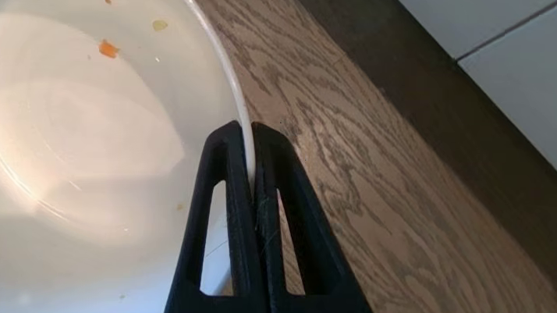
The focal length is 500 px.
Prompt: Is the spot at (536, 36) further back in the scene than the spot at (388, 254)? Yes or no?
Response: No

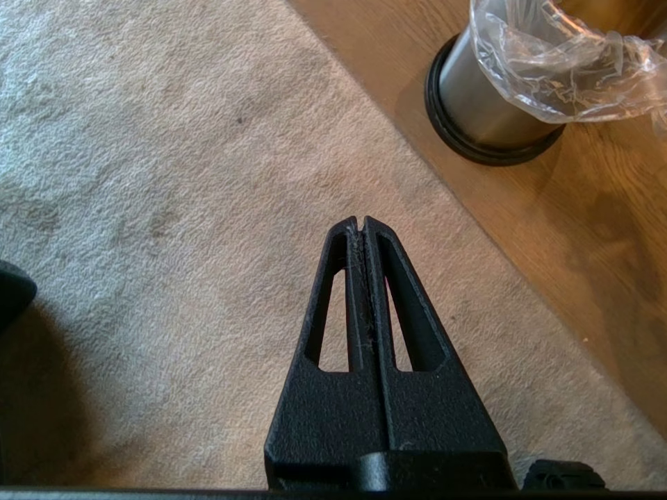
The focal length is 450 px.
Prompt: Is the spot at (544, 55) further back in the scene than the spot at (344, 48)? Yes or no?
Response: No

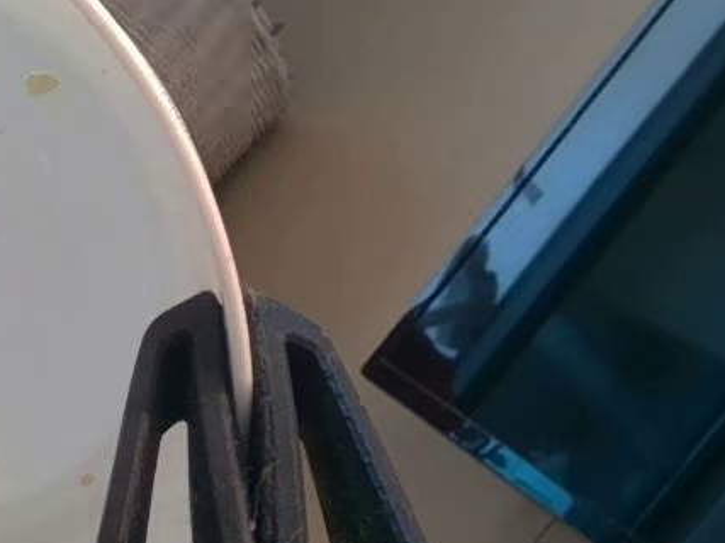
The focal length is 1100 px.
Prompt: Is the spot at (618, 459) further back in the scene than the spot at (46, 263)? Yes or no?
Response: Yes

